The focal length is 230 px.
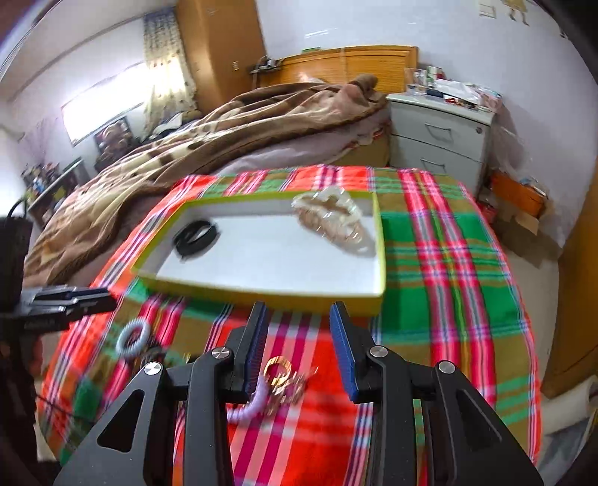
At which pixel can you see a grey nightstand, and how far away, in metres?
(441,135), 0.609 metres

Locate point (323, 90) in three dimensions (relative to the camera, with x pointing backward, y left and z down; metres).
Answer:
(-0.919, -0.128, -0.781)

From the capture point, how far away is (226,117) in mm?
1145

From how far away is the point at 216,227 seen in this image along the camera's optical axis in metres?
0.294

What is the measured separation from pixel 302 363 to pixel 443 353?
0.115 m

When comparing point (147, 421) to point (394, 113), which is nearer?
point (147, 421)

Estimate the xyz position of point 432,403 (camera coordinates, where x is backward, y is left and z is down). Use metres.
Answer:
(-0.056, -0.046, 0.052)

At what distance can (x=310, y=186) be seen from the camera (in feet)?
1.107

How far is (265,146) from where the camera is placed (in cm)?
59.3

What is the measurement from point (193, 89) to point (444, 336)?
2.795 meters

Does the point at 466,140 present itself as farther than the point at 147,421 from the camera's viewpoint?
Yes

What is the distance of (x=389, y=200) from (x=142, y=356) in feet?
1.143

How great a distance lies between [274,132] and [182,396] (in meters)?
0.684

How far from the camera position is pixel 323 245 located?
9.87 inches

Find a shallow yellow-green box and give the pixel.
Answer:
[262,295]

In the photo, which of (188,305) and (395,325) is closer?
(395,325)

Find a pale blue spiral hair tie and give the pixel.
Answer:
(133, 338)

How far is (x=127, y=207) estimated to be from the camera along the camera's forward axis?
18.22 inches

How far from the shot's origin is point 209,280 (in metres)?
0.239

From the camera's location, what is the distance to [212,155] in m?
0.570

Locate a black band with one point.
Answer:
[196, 234]

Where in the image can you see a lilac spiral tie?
(250, 406)
